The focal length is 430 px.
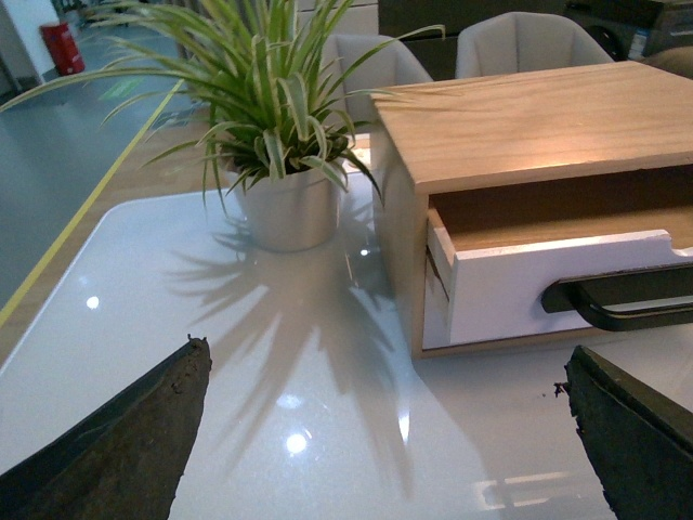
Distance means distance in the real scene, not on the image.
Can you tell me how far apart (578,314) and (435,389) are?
0.556ft

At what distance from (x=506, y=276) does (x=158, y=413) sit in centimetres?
24.9

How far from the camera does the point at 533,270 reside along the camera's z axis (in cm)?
28.2

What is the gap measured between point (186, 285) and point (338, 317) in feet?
0.751

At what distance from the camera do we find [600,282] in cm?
28.7

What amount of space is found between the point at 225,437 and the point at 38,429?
19.8 cm

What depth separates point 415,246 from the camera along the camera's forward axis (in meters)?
0.363

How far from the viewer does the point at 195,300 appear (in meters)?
0.576

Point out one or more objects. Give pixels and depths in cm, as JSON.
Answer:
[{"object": "drawer", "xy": [541, 287], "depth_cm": 29.2}]

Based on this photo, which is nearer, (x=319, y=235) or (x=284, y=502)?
(x=284, y=502)

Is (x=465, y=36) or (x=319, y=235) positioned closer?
(x=319, y=235)

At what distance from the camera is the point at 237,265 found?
0.631 metres

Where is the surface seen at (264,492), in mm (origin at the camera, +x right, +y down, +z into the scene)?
(-69, 191, 364)

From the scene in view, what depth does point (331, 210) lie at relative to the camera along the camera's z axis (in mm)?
627

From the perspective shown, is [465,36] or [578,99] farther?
[465,36]

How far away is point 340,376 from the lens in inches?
17.92

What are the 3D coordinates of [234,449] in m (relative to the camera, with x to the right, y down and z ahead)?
(-0.103, 0.169, 0.397)

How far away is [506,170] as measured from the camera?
331mm
